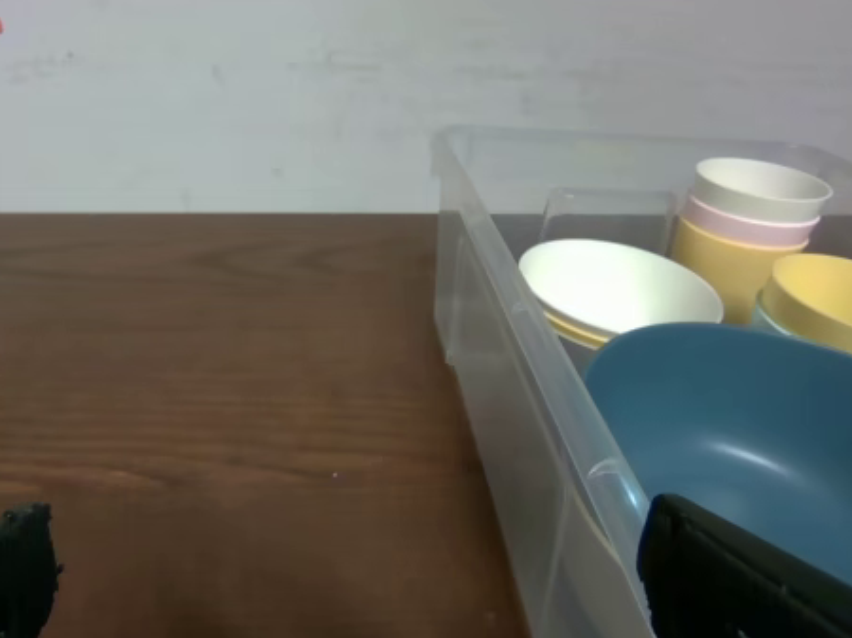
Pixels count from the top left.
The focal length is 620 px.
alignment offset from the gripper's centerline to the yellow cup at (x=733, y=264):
right by 246 millimeters, then down by 66 millimeters
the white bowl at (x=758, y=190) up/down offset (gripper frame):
down by 29 millimeters
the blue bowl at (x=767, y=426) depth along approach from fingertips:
161 millimeters
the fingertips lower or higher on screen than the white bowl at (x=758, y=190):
lower
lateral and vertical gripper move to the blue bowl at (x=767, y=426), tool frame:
right by 201 millimeters, then down by 99 millimeters
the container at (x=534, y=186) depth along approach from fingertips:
356 millimeters
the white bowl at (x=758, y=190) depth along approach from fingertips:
319 millimeters
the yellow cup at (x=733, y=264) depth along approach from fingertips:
282 millimeters
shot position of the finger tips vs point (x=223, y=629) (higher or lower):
higher
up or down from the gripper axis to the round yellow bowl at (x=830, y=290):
down
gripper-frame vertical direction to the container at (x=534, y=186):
down
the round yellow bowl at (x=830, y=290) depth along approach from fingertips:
215 millimeters
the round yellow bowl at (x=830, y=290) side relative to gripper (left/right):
right
